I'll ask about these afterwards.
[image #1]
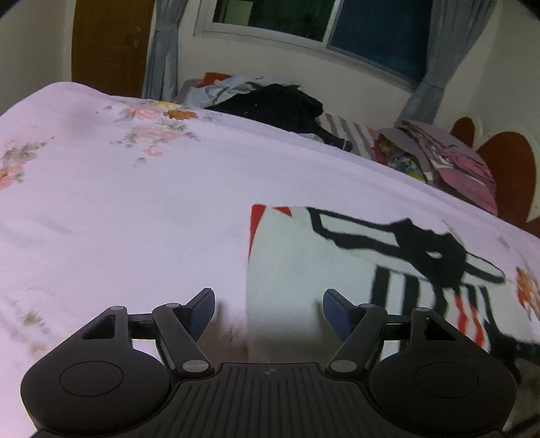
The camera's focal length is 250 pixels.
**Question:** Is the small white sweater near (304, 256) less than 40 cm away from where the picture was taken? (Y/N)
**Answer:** Y

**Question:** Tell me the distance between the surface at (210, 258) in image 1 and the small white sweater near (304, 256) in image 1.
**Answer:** ~8.4 cm

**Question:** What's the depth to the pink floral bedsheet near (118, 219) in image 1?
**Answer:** ~21.9 cm

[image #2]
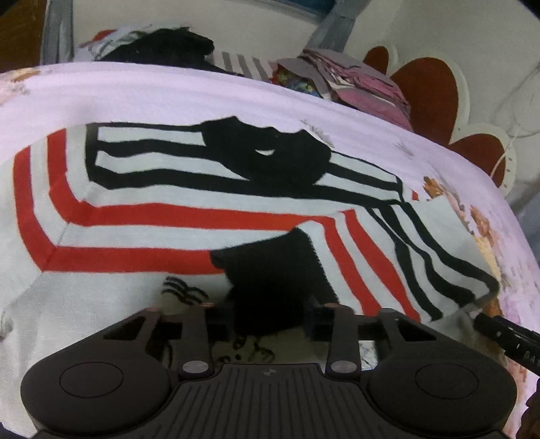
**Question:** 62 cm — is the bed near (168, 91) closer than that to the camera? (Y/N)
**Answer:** Y

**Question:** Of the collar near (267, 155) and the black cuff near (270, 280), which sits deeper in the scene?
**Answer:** the collar

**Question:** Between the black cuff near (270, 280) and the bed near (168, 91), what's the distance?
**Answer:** ~28.2 cm

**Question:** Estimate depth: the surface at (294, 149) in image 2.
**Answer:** ~27.8 cm

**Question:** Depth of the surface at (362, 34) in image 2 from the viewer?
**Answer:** ~133.6 cm

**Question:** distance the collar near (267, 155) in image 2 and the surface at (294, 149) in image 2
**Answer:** ~4.0 cm

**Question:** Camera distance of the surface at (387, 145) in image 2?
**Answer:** ~41.5 cm

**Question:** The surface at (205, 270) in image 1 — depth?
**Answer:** ~21.0 cm

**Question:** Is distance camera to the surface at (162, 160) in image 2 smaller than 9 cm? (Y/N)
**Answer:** N

